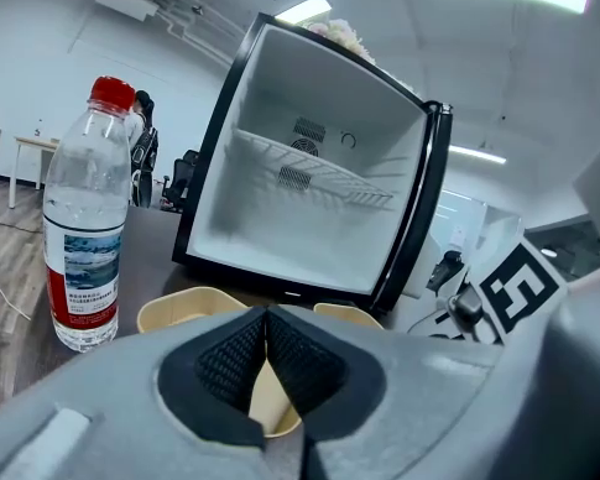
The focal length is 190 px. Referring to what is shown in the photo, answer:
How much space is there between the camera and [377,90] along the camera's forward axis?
306mm

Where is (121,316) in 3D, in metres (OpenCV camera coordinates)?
(-0.196, 0.096, 0.151)

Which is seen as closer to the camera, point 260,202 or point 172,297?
point 172,297

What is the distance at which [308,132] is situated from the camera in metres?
0.46

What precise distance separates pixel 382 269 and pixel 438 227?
4.37 metres

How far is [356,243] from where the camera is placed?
475 mm

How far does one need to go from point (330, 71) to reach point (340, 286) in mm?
427

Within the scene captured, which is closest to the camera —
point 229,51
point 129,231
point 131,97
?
point 131,97

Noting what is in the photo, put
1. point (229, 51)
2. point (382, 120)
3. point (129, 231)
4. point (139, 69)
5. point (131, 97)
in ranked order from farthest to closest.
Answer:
1. point (229, 51)
2. point (139, 69)
3. point (382, 120)
4. point (129, 231)
5. point (131, 97)

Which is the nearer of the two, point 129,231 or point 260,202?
point 129,231

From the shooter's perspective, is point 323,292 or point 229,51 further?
point 229,51

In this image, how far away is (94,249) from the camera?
80 millimetres

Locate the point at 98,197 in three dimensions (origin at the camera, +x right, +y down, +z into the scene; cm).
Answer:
(-12.6, -2.3, 7.5)

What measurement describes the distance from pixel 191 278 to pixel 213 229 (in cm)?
13.5

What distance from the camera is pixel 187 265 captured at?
27.2 cm

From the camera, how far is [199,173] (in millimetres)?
237

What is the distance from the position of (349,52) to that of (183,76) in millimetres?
3304

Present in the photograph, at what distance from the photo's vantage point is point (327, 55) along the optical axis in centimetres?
24.3

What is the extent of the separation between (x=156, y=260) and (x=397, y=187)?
0.51m

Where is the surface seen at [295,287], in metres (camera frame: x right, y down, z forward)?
(-0.008, 0.087, 0.342)

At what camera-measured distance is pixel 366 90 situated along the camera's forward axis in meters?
0.32

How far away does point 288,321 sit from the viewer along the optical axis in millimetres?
93

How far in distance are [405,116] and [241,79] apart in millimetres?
360
